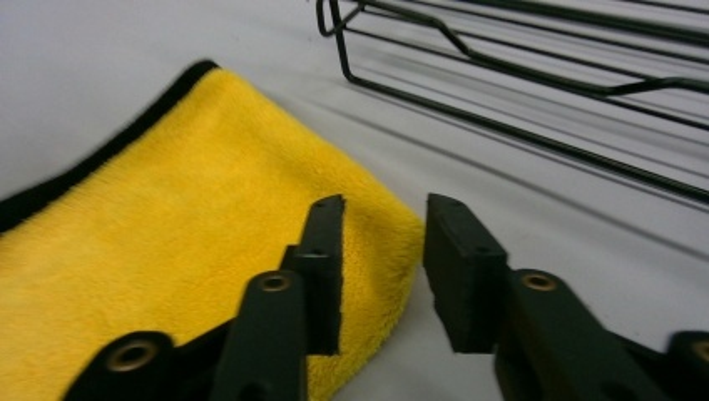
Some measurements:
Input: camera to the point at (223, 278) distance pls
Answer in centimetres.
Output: around 12.6 cm
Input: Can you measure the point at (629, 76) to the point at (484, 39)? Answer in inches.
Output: around 3.1 in
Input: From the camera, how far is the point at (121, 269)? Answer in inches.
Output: around 5.6 in
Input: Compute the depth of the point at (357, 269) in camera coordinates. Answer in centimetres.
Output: around 12.1 cm
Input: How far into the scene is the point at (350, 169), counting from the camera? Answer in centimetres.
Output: around 13.9 cm
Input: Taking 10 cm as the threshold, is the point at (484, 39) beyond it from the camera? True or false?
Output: true
